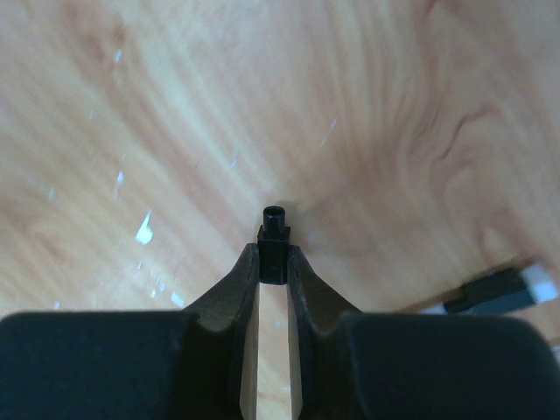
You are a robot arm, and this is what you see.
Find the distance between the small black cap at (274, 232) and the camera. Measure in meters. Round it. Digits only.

0.14

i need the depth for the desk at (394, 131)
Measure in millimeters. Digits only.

124

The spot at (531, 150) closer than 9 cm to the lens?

no

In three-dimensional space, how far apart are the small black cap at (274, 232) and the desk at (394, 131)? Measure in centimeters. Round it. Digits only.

6

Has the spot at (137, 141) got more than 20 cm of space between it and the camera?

no

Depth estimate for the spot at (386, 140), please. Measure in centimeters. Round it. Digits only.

13

